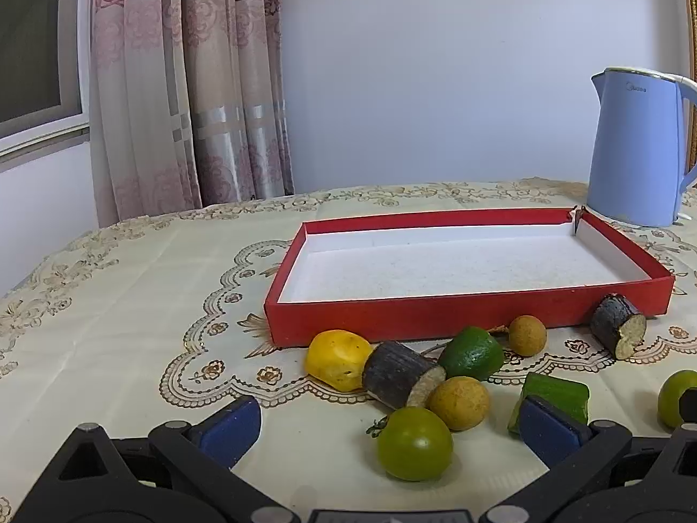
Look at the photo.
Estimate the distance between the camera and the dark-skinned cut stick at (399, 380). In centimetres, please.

20.4 centimetres

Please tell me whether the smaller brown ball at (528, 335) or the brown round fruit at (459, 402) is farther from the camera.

the smaller brown ball

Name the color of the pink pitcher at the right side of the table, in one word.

Blue

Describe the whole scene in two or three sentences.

A table covered with a cream, floral-patterned cloth holds a shallow red tray with a white interior, and several fruits, vegetable pieces and dark-skinned cut chunks lie in front of it. A light blue pitcher stands at the right, and a patterned curtain hangs beside a window at the left. Two dark gripper fingers with blue pads reach in from the bottom of the view.

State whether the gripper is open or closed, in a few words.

The gripper is open.

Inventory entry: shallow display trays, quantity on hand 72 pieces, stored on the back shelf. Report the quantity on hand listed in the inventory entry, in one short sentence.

The quantity on hand is 72 pieces.

